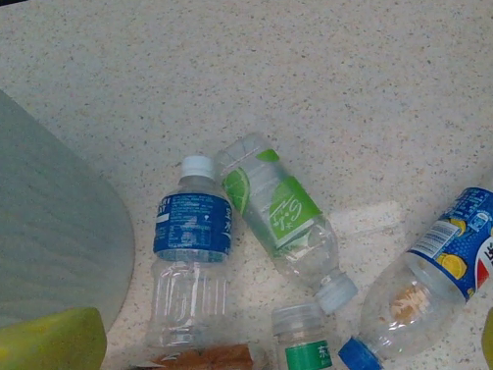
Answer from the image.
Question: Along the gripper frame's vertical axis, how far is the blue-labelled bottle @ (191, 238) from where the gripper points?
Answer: down: 0.099 m

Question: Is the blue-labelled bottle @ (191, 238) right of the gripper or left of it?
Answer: left

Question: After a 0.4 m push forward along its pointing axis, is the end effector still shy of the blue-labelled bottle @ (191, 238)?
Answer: no

